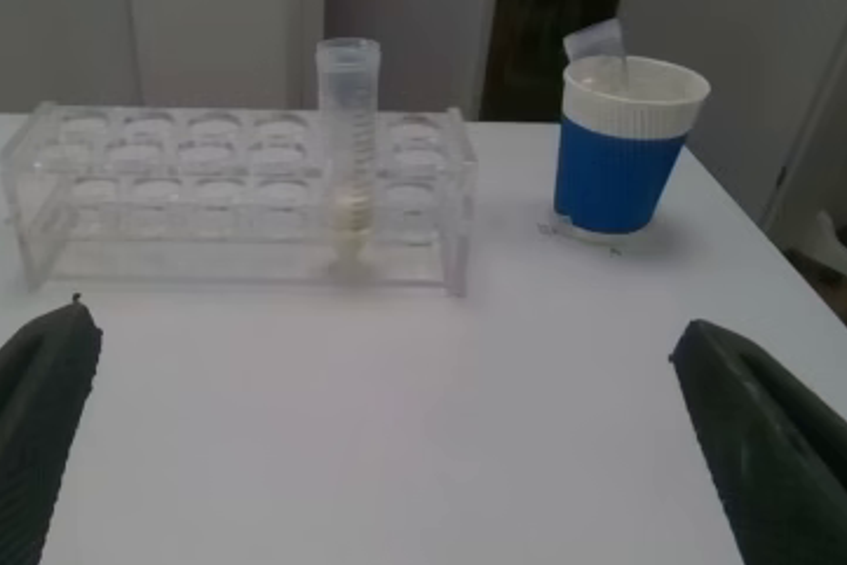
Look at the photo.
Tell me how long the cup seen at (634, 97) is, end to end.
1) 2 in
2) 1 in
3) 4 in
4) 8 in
3)
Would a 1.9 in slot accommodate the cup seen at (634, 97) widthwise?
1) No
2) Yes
1)
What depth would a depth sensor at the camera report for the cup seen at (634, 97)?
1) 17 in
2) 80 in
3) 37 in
1)
